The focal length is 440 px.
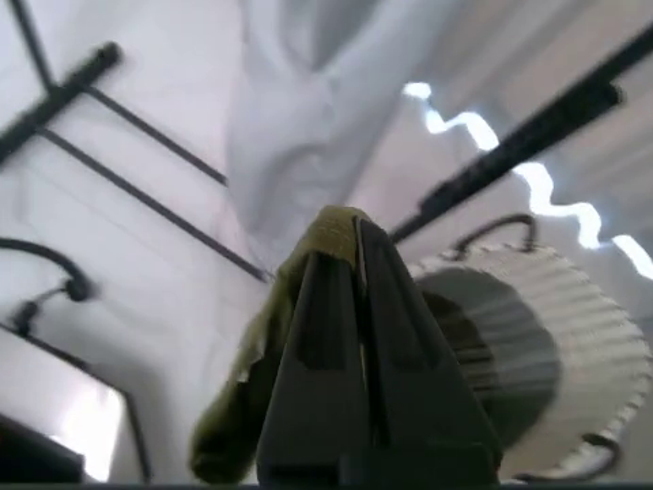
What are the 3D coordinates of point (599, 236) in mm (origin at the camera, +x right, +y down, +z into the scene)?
(833, -27, 1360)

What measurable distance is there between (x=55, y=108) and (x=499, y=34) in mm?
1034

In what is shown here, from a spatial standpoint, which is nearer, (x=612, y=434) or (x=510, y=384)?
(x=612, y=434)

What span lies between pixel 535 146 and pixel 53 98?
946 mm

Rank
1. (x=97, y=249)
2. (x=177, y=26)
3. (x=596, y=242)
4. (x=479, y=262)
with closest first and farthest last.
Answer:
(x=479, y=262) < (x=97, y=249) < (x=177, y=26) < (x=596, y=242)

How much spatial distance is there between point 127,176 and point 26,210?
8.16 inches

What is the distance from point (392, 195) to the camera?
3.866 ft

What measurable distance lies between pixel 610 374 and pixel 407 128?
0.800 metres

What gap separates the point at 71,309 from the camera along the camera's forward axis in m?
0.838

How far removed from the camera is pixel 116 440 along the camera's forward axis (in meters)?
0.589

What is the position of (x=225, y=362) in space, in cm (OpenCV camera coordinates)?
(-21.2, 24.5, 91.1)

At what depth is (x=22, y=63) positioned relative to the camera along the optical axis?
0.950 m

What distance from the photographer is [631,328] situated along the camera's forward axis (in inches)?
28.27

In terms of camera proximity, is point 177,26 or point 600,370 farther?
point 177,26

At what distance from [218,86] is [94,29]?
1.048 ft

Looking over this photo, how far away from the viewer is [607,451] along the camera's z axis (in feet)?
1.805

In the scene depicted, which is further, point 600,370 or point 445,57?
point 445,57

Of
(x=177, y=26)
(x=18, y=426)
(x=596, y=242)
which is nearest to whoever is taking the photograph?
(x=18, y=426)

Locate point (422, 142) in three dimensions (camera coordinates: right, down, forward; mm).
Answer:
(273, -295, 1268)

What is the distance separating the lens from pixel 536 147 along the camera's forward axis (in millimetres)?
440

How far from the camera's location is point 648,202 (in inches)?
48.10

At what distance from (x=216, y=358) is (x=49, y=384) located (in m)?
0.354

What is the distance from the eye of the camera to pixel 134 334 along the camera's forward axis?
2.842ft
